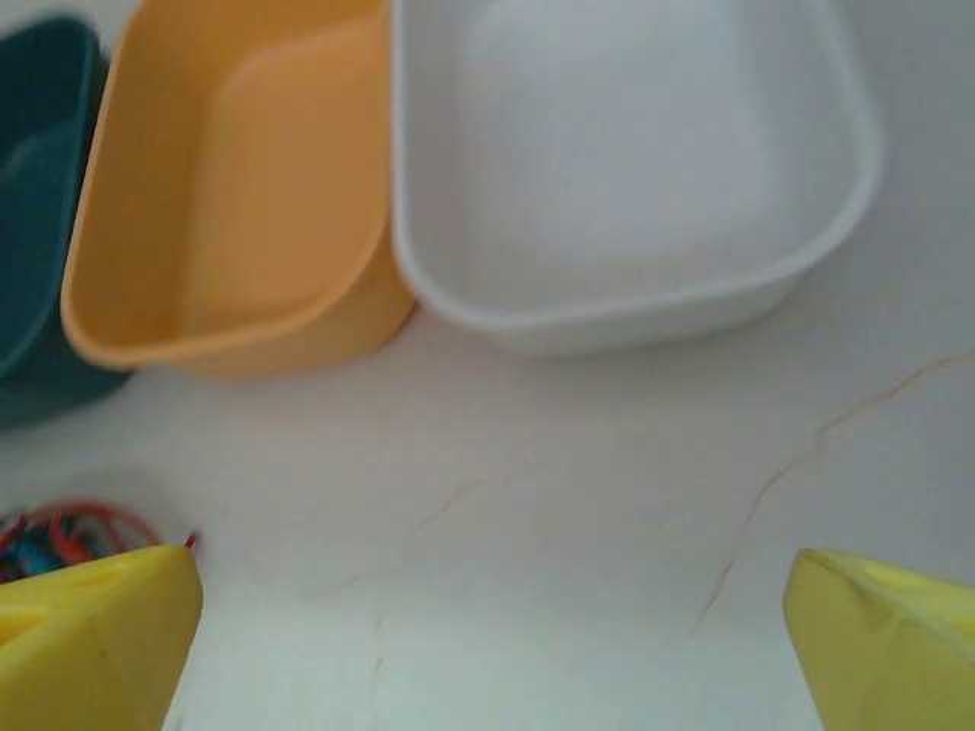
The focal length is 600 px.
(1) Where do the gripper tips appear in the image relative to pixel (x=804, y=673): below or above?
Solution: The gripper tips appear above pixel (x=804, y=673) in the image.
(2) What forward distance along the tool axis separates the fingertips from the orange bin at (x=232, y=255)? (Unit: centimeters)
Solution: Still 25.4cm.
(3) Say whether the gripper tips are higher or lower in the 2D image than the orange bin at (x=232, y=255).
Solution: The gripper tips are lower in the 2D image.
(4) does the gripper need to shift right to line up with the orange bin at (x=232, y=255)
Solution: No.
